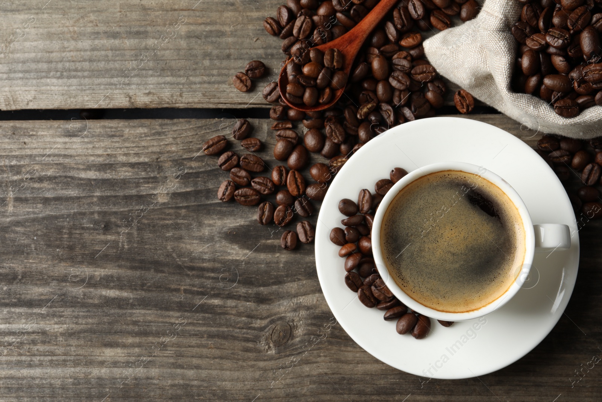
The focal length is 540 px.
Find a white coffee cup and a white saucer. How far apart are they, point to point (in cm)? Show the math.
White coffee cup: pixel (532, 240), depth ≈ 28.0 cm
White saucer: pixel (460, 336), depth ≈ 31.5 cm
Gap in the image plane ≈ 6.4 cm
Depth gap = 31.5 - 28.0 = 3.5 cm
Distance = √(gap in the image plane² + depth gap²) = √(6.4² + 3.5²) = 7.3 cm
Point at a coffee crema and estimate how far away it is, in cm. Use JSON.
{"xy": [453, 240], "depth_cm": 30.5}
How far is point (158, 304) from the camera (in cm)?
37.8
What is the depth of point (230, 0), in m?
0.381
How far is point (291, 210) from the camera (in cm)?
37.1
